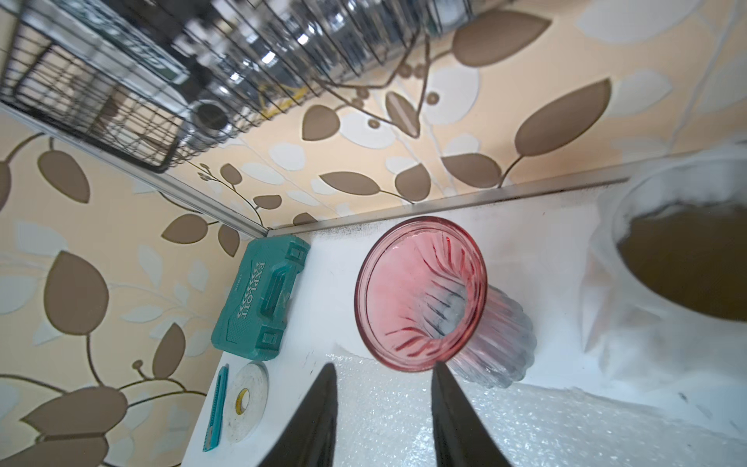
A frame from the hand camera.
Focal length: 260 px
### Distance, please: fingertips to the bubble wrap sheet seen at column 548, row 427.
Estimated at 28.0cm.

